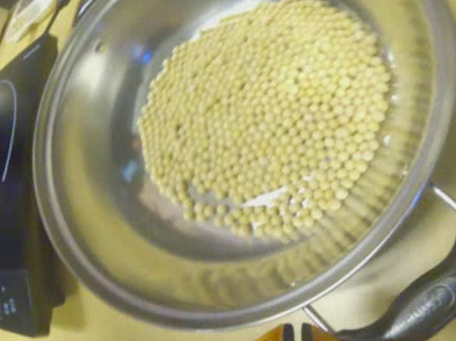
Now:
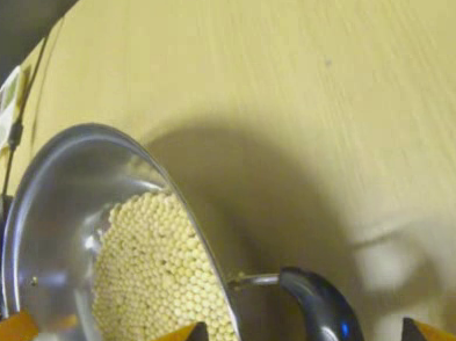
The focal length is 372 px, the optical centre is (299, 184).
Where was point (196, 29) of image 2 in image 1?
out of view
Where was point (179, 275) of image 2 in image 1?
[286, 50]
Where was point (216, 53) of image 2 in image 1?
out of view
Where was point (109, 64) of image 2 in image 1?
out of view
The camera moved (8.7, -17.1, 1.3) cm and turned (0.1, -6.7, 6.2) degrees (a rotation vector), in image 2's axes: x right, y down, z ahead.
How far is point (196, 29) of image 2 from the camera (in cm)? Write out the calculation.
In image 1: out of view, so can't triangulate
Depth by eye ≈ 27.7 cm
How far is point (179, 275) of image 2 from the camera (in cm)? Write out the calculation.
In image 1: (286, 50)
Lens distortion: too large to triangulate
Depth by eye ≈ 22.7 cm
